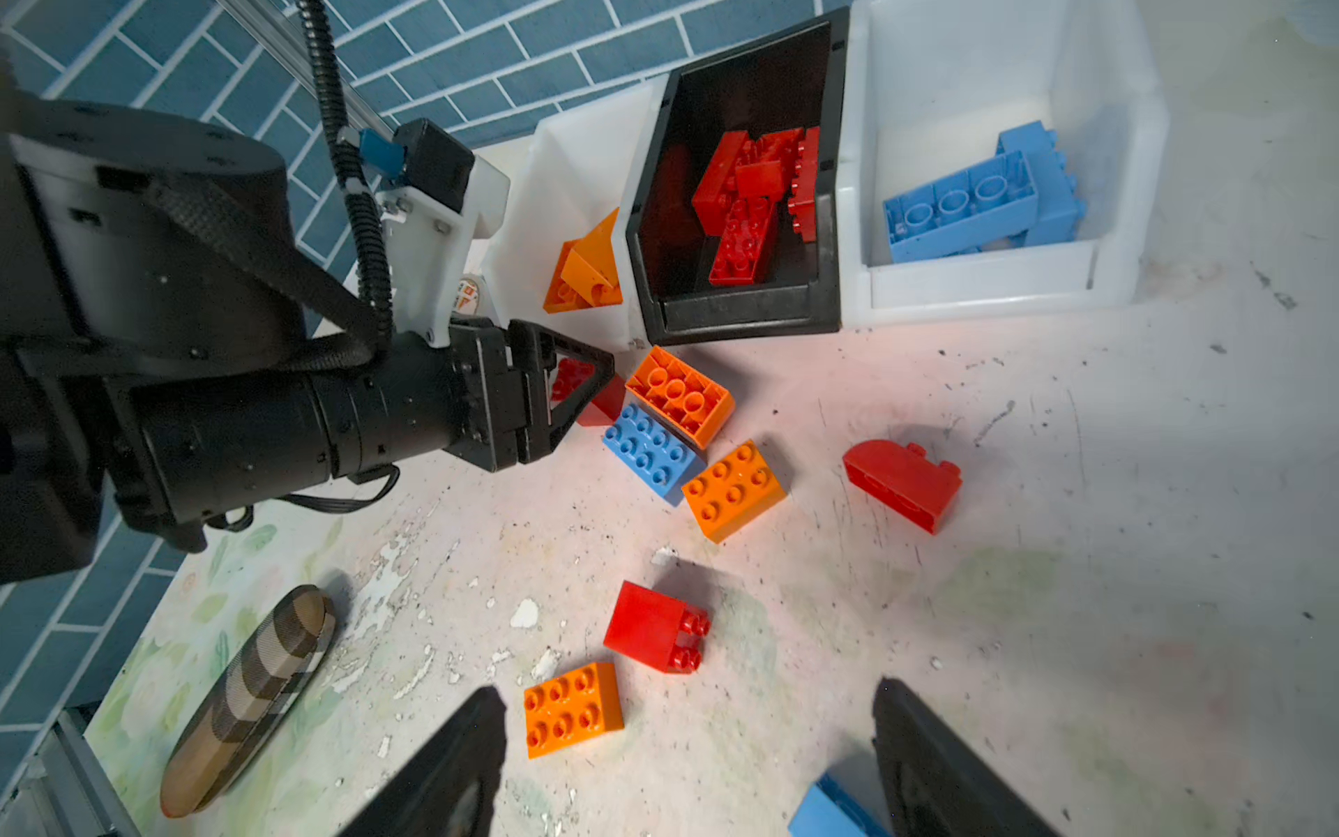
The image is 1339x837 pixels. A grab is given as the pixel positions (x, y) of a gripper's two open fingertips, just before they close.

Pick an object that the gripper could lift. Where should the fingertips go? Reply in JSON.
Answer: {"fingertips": [[651, 687], [683, 578]]}

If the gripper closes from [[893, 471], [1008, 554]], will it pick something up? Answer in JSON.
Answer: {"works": false, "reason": "finger_hits_object"}

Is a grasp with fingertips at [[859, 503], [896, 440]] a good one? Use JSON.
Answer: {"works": true}

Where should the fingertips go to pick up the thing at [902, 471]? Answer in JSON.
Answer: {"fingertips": [[877, 523], [930, 446]]}

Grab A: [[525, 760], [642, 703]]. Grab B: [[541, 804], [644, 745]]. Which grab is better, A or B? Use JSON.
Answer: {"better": "A", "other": "misses"}

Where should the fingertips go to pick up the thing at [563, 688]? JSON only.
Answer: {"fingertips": [[571, 655], [586, 771]]}

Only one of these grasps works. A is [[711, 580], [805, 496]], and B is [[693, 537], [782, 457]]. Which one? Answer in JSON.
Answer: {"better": "B", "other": "slips"}

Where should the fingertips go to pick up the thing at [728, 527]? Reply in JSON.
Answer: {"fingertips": [[693, 561], [779, 433]]}

